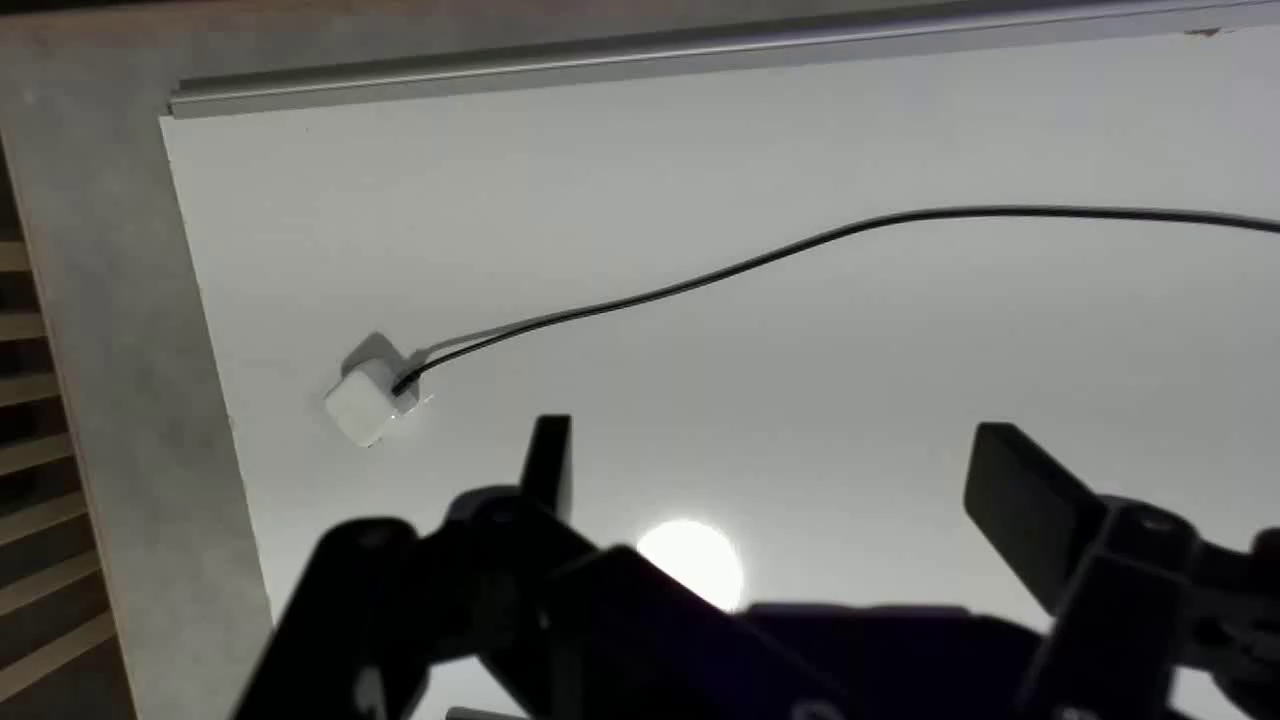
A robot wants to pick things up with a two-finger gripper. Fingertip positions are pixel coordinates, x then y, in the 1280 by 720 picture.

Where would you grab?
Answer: [[365, 344], [430, 414]]

